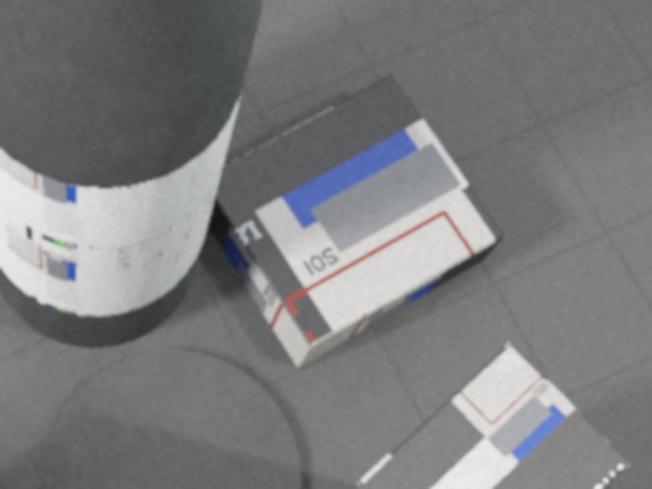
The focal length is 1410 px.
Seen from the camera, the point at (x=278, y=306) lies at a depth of 19.4 inches.
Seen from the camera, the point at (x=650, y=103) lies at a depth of 22.4 inches.
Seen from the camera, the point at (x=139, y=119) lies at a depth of 12.8 inches.
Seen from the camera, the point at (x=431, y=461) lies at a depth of 12.4 inches.
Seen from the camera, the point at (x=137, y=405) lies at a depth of 19.3 inches.
